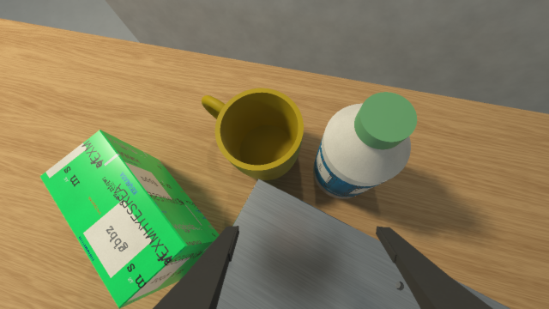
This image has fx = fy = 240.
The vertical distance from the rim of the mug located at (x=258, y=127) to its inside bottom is 0.062 m.
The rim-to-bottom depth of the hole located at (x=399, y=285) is 0.006 m.
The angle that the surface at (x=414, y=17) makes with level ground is 90 degrees.
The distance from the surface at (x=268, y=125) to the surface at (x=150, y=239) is 0.161 m.
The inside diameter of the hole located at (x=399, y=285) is 0.006 m.
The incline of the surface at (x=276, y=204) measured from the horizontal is 0 degrees.
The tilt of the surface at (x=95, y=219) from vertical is 90 degrees.
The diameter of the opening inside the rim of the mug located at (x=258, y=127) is 0.067 m.
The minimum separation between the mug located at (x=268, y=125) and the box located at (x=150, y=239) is 0.057 m.
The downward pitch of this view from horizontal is 72 degrees.
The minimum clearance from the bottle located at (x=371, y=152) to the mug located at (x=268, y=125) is 0.016 m.
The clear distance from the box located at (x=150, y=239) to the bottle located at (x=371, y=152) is 0.112 m.
